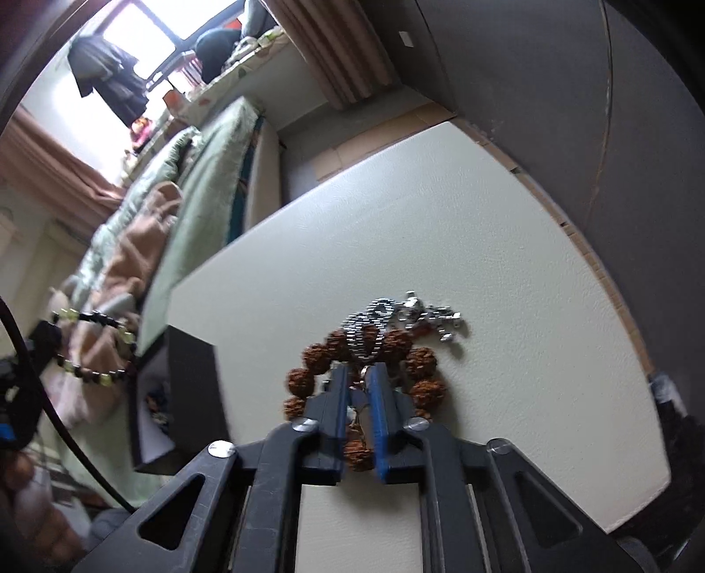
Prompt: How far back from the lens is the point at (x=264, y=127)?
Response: It's 1.151 metres away.

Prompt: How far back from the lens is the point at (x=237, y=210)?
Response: It's 0.664 metres away.

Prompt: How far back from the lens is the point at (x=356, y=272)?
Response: It's 0.205 metres away.

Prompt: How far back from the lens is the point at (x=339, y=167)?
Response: It's 1.077 metres away.

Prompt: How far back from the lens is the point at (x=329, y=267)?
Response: It's 0.219 metres away.

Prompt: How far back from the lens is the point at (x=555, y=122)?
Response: It's 0.381 metres away.

